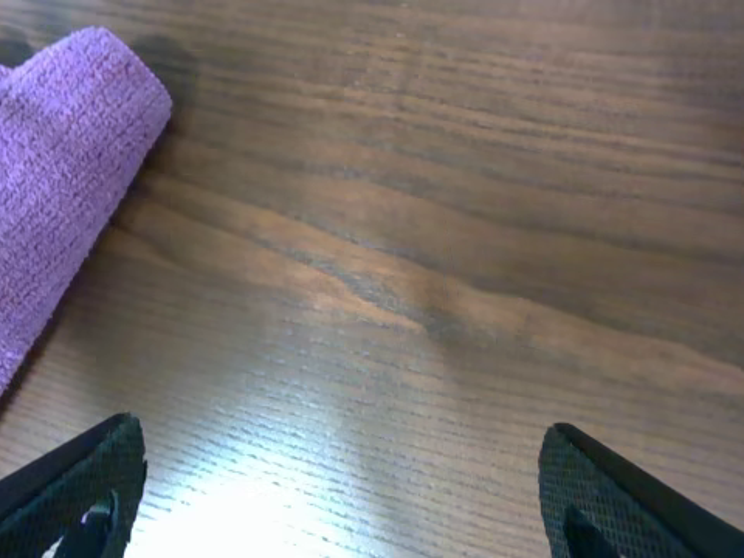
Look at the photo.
1. Tell me how far the end effector's fingertips are from the purple cloth at column 8, row 191. Give it in cm. Use a full sentence.
The purple cloth at column 8, row 191 lies roughly 17.4 centimetres from the fingertips.
